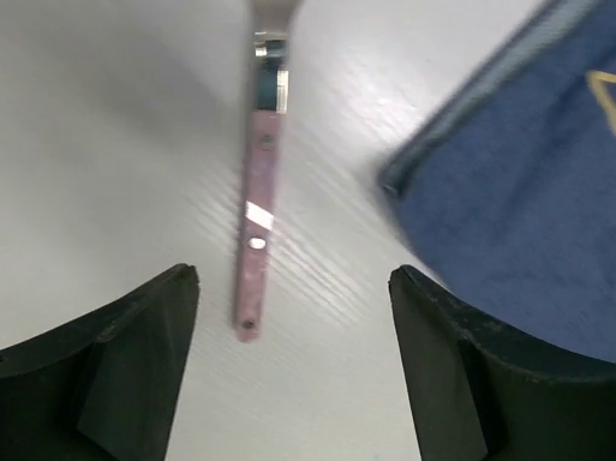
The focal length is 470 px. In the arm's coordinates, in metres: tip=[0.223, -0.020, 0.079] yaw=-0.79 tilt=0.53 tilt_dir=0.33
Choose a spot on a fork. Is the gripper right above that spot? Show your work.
Fork: pixel (263, 156)
Spot straight below the gripper: (263, 204)
Gap right in the image ≈ 0.001 m
Gap up in the image ≈ 0.021 m
Image right, in the arm's axes = (cos(yaw), sin(yaw)) = (cos(-0.79), sin(-0.79)) = (0.704, -0.710)
Image up, in the arm's axes = (-sin(yaw), cos(yaw)) = (0.710, 0.704)
Move = gap right × image right + gap up × image up = 0.001 × (0.704, -0.710) + 0.021 × (0.710, 0.704) = (0.016, 0.014) m
New position = tip + move = (0.223, -0.020) + (0.016, 0.014) = (0.239, -0.006) m
Distance to move = √(0.016² + 0.014²) = 0.021 m
Lined up (within 0.02 m)? 0.021 ≥ 0.02, so no
